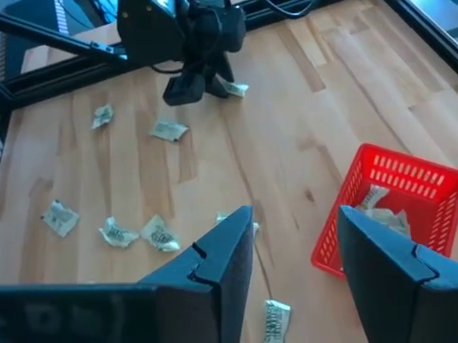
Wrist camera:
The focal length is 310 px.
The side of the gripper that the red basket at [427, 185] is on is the right.
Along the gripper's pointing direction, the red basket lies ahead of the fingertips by 224 mm.
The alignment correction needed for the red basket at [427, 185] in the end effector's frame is 164 mm right and 83 mm down.
